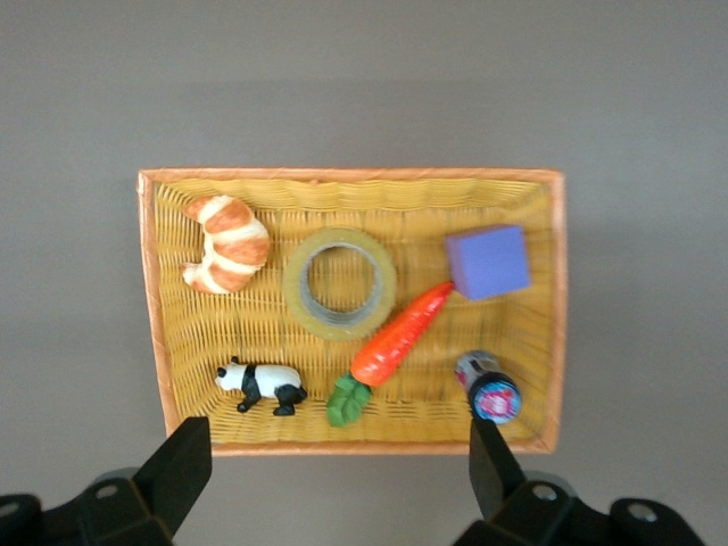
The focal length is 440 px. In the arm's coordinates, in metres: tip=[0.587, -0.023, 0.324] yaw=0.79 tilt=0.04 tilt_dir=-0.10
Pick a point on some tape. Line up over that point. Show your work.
Tape: pixel (332, 324)
Where the gripper would land: (351, 300)
Gap right in the image ≈ -0.018 m
Gap up in the image ≈ -0.016 m
Image right, in the arm's axes = (cos(yaw), sin(yaw)) = (cos(0.79), sin(0.79)) = (0.704, 0.710)
Image up, in the arm's axes = (-sin(yaw), cos(yaw)) = (-0.710, 0.704)
Move = gap right × image right + gap up × image up = -0.018 × (0.704, 0.710) + (-0.016) × (-0.710, 0.704) = (-0.001, -0.024) m
New position = tip + move = (0.587, -0.023) + (-0.001, -0.024) = (0.586, -0.047) m
Length of the move = √((-0.001)² + (-0.024)²) = 0.024 m
Lined up already (within 0.02 m)? 0.024 ≥ 0.02, so no
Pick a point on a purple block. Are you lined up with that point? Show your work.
Purple block: pixel (489, 261)
Where the gripper would land: (351, 300)
Gap right in the image ≈ 0.133 m
Gap up in the image ≈ 0.045 m
Image right, in the arm's axes = (cos(yaw), sin(yaw)) = (cos(0.79), sin(0.79)) = (0.704, 0.710)
Image up, in the arm's axes = (-sin(yaw), cos(yaw)) = (-0.710, 0.704)
Move = gap right × image right + gap up × image up = 0.133 × (0.704, 0.710) + 0.045 × (-0.710, 0.704) = (0.062, 0.126) m
New position = tip + move = (0.587, -0.023) + (0.062, 0.126) = (0.649, 0.103) m
Length of the move = √(0.062² + 0.126²) = 0.140 m
Lined up (within 0.02 m)? 0.140 ≥ 0.02, so no
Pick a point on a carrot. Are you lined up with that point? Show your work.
Carrot: pixel (378, 361)
Where the gripper would land: (351, 300)
Gap right in the image ≈ 0.027 m
Gap up in the image ≈ -0.058 m
Image right, in the arm's axes = (cos(yaw), sin(yaw)) = (cos(0.79), sin(0.79)) = (0.704, 0.710)
Image up, in the arm's axes = (-sin(yaw), cos(yaw)) = (-0.710, 0.704)
Move = gap right × image right + gap up × image up = 0.027 × (0.704, 0.710) + (-0.058) × (-0.710, 0.704) = (0.060, -0.022) m
New position = tip + move = (0.587, -0.023) + (0.060, -0.022) = (0.647, -0.045) m
Length of the move = √(0.060² + (-0.022)²) = 0.064 m
Lined up (within 0.02 m)? 0.064 ≥ 0.02, so no
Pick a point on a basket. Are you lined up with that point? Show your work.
Basket: pixel (407, 209)
Where the gripper would land: (351, 300)
Gap right in the image ≈ 0.063 m
Gap up in the image ≈ 0.096 m
Image right, in the arm's axes = (cos(yaw), sin(yaw)) = (cos(0.79), sin(0.79)) = (0.704, 0.710)
Image up, in the arm's axes = (-sin(yaw), cos(yaw)) = (-0.710, 0.704)
Move = gap right × image right + gap up × image up = 0.063 × (0.704, 0.710) + 0.096 × (-0.710, 0.704) = (-0.024, 0.112) m
New position = tip + move = (0.587, -0.023) + (-0.024, 0.112) = (0.563, 0.089) m
Length of the move = √((-0.024)² + 0.112²) = 0.115 m
Lined up (within 0.02 m)? 0.115 ≥ 0.02, so no
